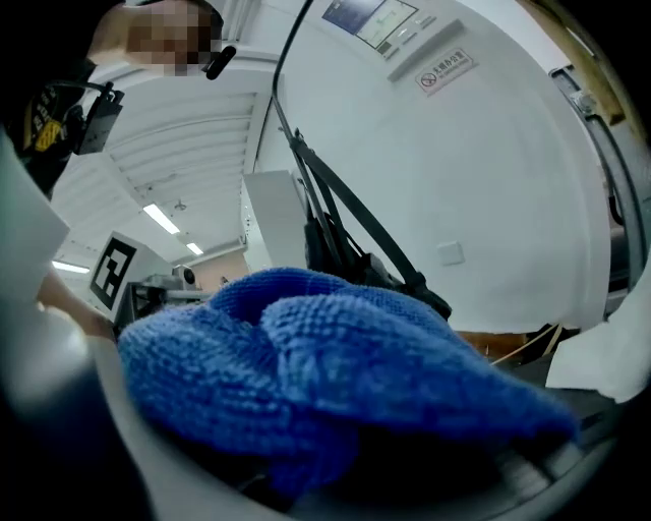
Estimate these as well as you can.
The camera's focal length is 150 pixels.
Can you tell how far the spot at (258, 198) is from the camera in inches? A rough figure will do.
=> Approx. 43 inches
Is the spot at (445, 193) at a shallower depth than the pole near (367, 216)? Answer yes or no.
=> No
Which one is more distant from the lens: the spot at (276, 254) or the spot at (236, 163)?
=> The spot at (236, 163)
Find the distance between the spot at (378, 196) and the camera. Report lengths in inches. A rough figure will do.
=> Approx. 29 inches
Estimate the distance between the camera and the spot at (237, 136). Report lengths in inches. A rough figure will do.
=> Approx. 61 inches
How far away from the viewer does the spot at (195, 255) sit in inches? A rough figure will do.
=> Approx. 176 inches
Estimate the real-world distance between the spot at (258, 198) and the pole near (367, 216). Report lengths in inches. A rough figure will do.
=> Approx. 41 inches
